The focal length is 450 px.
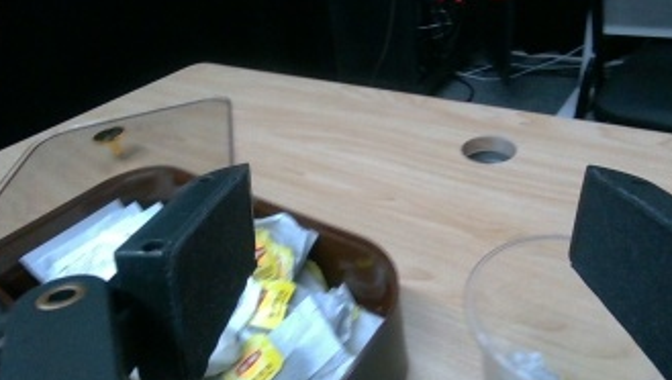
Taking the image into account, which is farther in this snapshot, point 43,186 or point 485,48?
point 485,48

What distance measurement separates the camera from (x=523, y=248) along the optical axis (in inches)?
6.88

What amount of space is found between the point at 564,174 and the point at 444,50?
65.92 inches

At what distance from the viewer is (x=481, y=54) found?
2.040 meters

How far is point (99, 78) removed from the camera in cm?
99.8

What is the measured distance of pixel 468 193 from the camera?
0.357 meters

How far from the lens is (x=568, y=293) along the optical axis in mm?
181

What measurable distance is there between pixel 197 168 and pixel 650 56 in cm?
94.0

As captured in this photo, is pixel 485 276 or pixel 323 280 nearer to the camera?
pixel 485 276

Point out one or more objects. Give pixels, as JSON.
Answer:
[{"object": "clear plastic cup", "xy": [560, 336]}]

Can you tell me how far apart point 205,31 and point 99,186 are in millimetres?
1017

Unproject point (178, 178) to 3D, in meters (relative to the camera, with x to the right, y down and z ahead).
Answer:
(-0.115, -0.009, 0.336)

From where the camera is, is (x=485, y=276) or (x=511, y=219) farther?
(x=511, y=219)

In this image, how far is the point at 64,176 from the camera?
504 mm

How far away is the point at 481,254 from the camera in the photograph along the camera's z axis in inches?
11.82

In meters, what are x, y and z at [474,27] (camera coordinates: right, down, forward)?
(0.633, -0.739, 1.949)

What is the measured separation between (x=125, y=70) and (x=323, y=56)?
2.573ft

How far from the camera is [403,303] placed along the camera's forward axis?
0.920 ft
